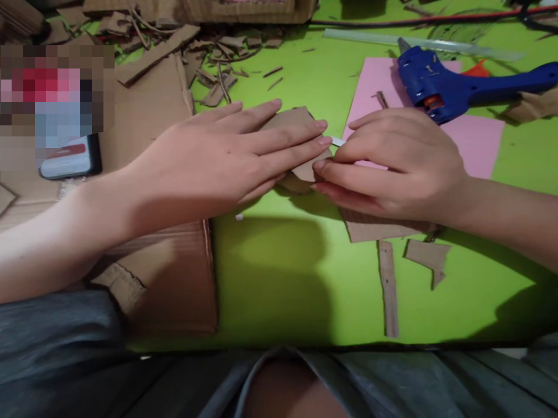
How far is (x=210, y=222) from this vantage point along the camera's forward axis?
20.5 cm

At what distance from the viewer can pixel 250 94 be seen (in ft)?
0.706

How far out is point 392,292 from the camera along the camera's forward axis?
0.197 m

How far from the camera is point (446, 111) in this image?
188 millimetres

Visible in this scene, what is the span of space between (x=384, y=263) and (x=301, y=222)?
0.098m

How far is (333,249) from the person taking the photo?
0.204m

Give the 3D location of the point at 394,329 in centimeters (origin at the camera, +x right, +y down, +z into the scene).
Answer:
(11.2, 15.7, 19.3)

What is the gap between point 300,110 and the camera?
155 millimetres

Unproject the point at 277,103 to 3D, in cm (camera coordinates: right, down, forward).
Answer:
(-0.2, -11.3, 14.5)

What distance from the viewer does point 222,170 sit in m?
0.101

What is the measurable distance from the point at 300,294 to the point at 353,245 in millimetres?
89

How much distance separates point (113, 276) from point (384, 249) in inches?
12.06

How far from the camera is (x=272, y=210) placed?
0.209 metres

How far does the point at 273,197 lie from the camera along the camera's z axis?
0.210 m

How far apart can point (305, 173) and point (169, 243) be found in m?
0.183

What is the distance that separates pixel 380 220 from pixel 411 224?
0.029 m

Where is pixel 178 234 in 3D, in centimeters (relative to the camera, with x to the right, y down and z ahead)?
(-11.6, 4.0, 20.0)
